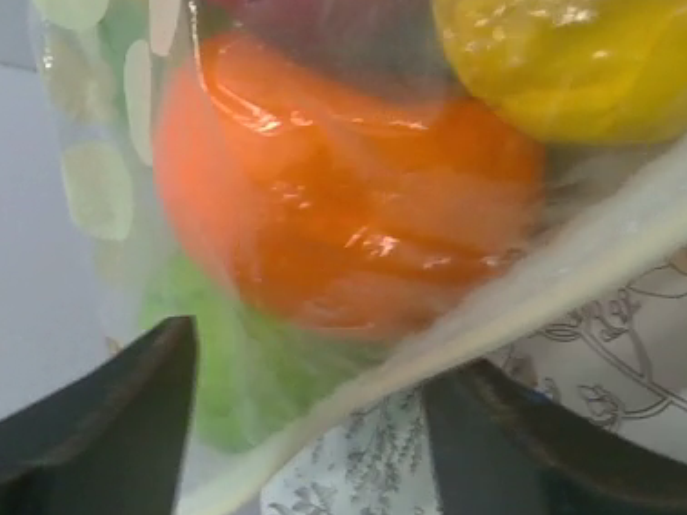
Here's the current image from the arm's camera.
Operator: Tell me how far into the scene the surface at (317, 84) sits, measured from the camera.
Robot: 4.5 in
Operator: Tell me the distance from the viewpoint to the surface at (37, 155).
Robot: 16.1 in
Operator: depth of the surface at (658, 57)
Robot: 3.7 in
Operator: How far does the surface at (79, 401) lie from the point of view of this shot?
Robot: 3.7 in
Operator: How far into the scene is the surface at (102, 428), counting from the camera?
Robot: 3.4 in
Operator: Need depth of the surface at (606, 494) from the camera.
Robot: 2.4 in
